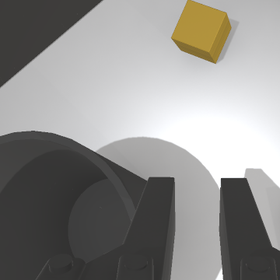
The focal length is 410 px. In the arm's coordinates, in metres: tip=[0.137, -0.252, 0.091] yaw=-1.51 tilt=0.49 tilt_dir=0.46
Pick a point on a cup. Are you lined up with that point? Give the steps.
Cup: at (32, 206)
Spot straight below the gripper: (233, 194)
Gap right in the image: about -0.096 m
Gap up in the image: about -0.006 m
Image right, in the arm's axes = (cos(yaw), sin(yaw)) = (cos(-1.51), sin(-1.51)) = (0.061, -0.998)
Image up, in the arm's axes = (-sin(yaw), cos(yaw)) = (0.998, 0.061)
Move = gap right * image right + gap up * image up = -0.096 * (0.061, -0.998) + (-0.006) * (0.998, 0.061) = (-0.012, 0.095) m
New position = tip + move = (0.137, -0.252) + (-0.012, 0.095) = (0.125, -0.157) m
Length of the move = sqrt((-0.012)^2 + 0.095^2) = 0.096 m
Lined up (within 0.02 m)? 0.096 >= 0.02, so no
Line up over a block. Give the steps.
Block: at (201, 31)
Spot straight below the gripper: (233, 194)
Gap right in the image: about -0.013 m
Gap up in the image: about 0.082 m
Image right, in the arm's axes = (cos(yaw), sin(yaw)) = (cos(-1.51), sin(-1.51)) = (0.061, -0.998)
Image up, in the arm's axes = (-sin(yaw), cos(yaw)) = (0.998, 0.061)
Move = gap right * image right + gap up * image up = -0.013 * (0.061, -0.998) + 0.082 * (0.998, 0.061) = (0.081, 0.018) m
New position = tip + move = (0.137, -0.252) + (0.081, 0.018) = (0.218, -0.234) m
Length of the move = sqrt(0.081^2 + 0.018^2) = 0.083 m
Already lined up (within 0.02 m)? 0.083 >= 0.02, so no
